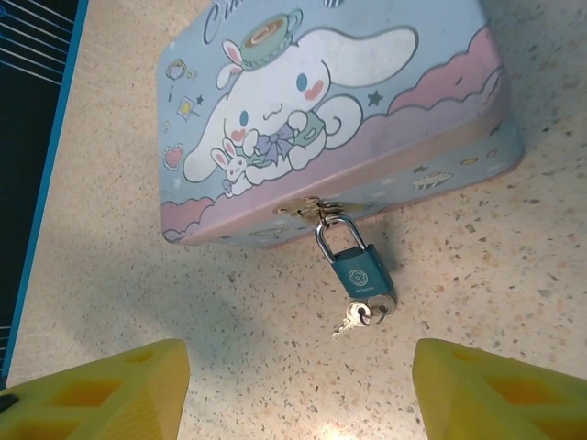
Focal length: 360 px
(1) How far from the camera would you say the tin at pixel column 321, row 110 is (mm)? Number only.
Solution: 140
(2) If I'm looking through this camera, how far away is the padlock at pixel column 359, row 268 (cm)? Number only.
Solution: 17.5
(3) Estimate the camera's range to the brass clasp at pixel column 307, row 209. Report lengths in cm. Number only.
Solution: 16.0
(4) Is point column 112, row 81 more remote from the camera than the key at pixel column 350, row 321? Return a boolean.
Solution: true
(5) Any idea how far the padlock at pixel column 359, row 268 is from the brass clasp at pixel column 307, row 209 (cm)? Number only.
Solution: 4.1
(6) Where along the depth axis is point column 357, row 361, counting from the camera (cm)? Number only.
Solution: 19.7
